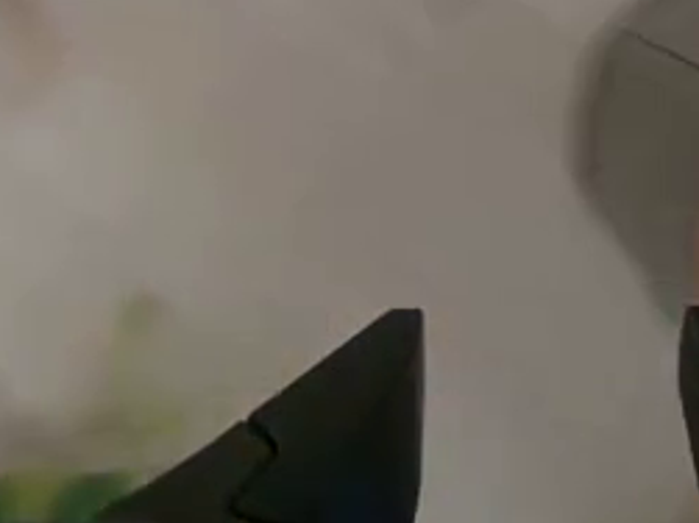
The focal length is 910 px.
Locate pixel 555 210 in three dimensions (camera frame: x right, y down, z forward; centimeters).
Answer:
(4.9, -1.2, 21.0)

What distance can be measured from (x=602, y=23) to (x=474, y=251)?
0.062 metres

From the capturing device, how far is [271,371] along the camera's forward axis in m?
0.232

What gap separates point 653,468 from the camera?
9.18 inches

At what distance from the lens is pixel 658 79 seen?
0.517ft

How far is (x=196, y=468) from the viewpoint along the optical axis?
0.069m

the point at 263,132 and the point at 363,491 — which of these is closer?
the point at 363,491

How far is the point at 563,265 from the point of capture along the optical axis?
21.5 centimetres

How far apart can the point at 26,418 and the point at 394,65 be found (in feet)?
0.426

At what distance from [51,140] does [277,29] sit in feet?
0.193

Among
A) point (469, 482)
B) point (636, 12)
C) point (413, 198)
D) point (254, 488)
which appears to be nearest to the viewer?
point (254, 488)

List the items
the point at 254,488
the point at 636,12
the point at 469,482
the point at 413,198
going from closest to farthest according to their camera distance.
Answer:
the point at 254,488 < the point at 636,12 < the point at 413,198 < the point at 469,482

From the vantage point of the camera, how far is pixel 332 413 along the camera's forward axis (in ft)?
0.254

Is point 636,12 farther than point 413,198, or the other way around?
point 413,198

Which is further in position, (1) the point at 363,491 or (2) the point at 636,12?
(2) the point at 636,12

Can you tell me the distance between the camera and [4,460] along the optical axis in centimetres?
24.7

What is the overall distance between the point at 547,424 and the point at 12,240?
13.9cm

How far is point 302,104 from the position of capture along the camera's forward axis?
207 millimetres

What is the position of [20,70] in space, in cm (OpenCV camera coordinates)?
(-7.3, -4.3, 21.0)

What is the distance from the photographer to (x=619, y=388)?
0.226 metres

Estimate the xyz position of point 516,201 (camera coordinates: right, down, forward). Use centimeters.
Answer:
(4.0, -1.4, 21.1)

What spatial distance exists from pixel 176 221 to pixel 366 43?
62 mm

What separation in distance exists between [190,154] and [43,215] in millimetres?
39
